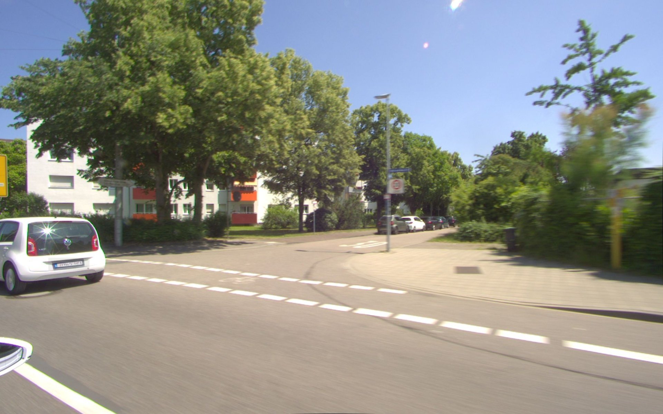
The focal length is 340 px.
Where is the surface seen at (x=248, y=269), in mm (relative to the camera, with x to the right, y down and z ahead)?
(-2413, 1567, 9774)

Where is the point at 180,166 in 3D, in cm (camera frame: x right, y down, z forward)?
(-931, -280, 2083)

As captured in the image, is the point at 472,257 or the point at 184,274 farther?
the point at 472,257

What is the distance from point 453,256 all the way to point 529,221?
9.38 ft

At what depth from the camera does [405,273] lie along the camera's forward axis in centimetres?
917

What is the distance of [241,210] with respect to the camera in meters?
41.9

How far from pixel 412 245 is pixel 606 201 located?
32.7 feet

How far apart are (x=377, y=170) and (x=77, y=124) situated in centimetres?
2987

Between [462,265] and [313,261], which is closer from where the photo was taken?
[462,265]

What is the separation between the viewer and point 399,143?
124 feet

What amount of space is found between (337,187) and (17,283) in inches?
915

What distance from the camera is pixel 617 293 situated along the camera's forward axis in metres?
6.40

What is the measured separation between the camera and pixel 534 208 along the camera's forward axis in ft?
38.6

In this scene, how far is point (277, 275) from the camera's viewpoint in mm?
8850

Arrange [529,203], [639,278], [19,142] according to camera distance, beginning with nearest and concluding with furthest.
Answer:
[639,278] < [529,203] < [19,142]

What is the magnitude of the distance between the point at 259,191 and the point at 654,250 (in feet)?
128

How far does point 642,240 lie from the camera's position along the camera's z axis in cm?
789

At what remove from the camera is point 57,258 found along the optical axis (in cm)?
648

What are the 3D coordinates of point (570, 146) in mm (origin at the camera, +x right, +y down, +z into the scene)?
(7317, -1967, 10400)

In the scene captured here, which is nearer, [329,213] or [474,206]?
[474,206]

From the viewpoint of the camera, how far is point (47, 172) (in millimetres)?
33939

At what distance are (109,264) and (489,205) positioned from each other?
19498 millimetres

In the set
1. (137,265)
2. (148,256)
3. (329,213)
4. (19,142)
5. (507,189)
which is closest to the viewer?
(137,265)
